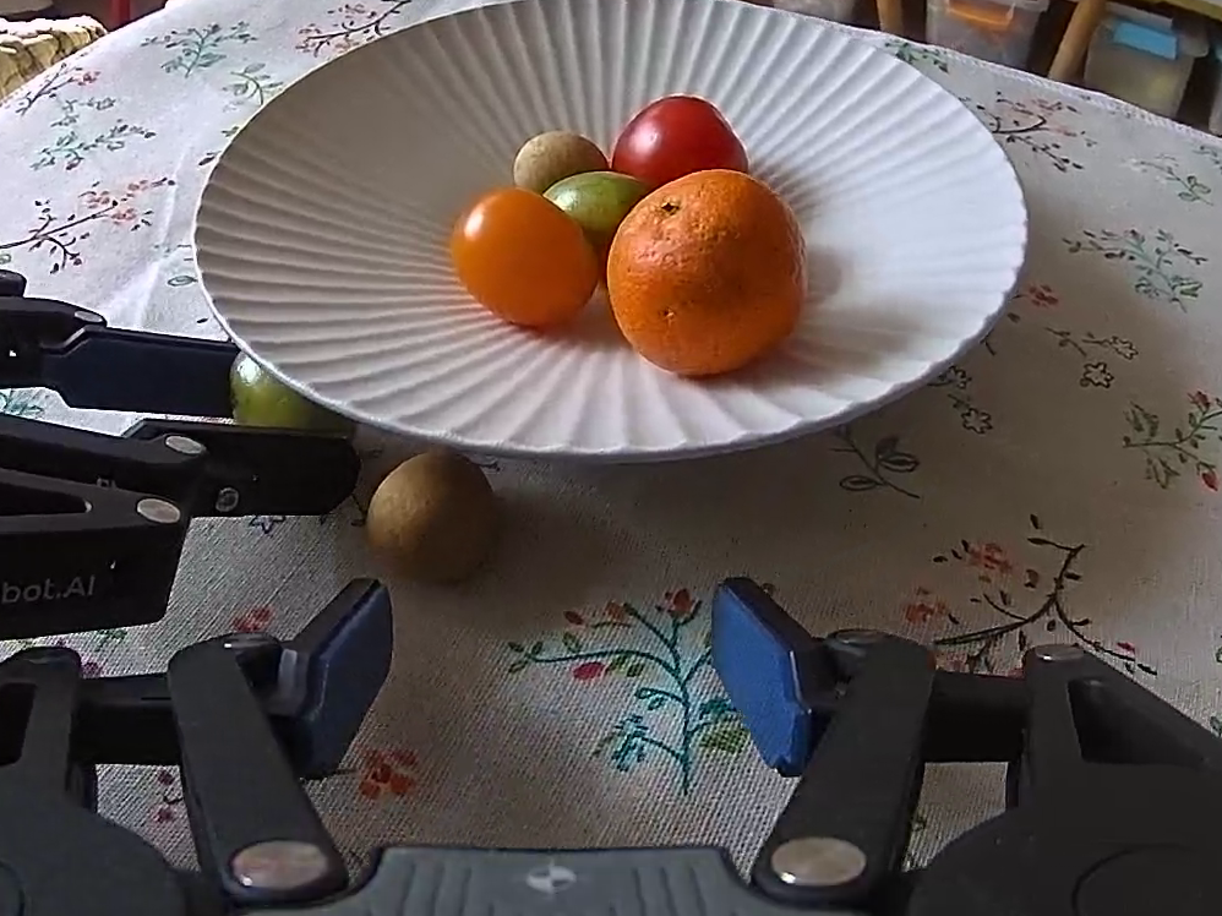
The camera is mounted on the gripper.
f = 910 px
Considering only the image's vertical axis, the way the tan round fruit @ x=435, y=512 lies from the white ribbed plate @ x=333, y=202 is down.
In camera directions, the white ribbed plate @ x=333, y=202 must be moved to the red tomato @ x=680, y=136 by 9.2 centimeters to the right, 1.6 centimeters up and 0.7 centimeters back.
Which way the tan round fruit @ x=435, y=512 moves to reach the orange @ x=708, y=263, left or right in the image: right.
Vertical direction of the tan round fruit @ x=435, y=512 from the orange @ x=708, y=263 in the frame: down
